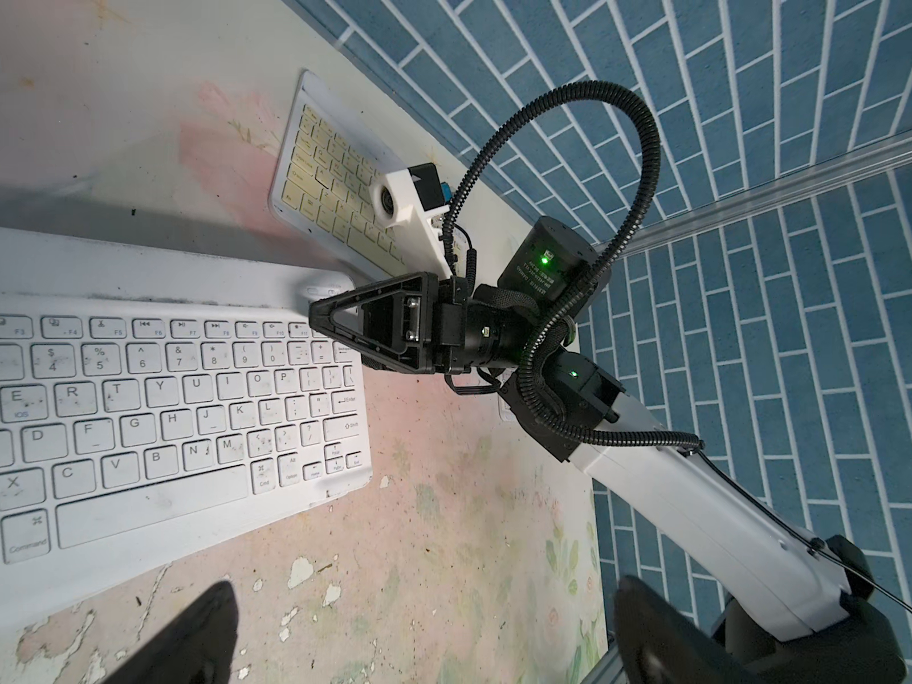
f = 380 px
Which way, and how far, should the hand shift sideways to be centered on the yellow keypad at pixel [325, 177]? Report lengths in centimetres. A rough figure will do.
9 cm left.
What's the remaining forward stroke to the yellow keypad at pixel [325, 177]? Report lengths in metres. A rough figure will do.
0.32 m.
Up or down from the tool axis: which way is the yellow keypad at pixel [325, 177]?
Up.
